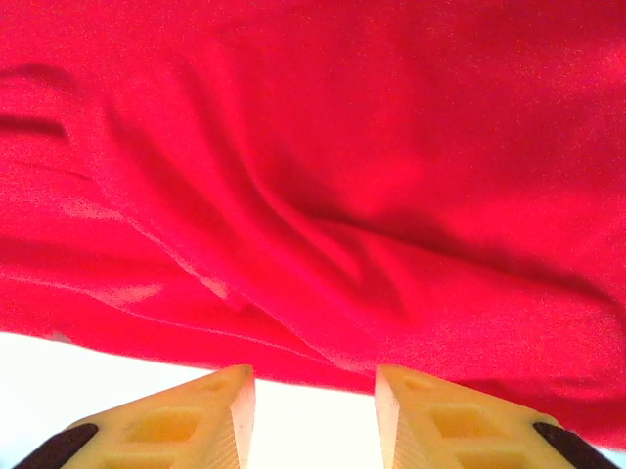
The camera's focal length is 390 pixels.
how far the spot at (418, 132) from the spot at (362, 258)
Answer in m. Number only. 0.049
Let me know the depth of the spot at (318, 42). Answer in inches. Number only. 4.6
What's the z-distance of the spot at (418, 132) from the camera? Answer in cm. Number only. 12.1
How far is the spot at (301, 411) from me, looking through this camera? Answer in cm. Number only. 20.1
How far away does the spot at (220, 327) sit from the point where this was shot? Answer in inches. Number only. 6.9
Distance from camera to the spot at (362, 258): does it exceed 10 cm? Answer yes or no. Yes.
